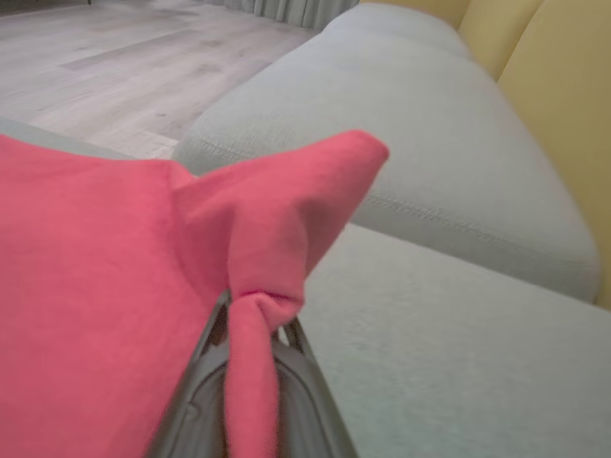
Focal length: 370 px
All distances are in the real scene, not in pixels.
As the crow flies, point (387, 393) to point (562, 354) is 5.6 in.
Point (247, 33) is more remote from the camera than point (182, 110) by 50.4 in.
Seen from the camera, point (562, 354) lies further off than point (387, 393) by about 2.8 in.
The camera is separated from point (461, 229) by 17.6 in.
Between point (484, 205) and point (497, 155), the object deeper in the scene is point (497, 155).
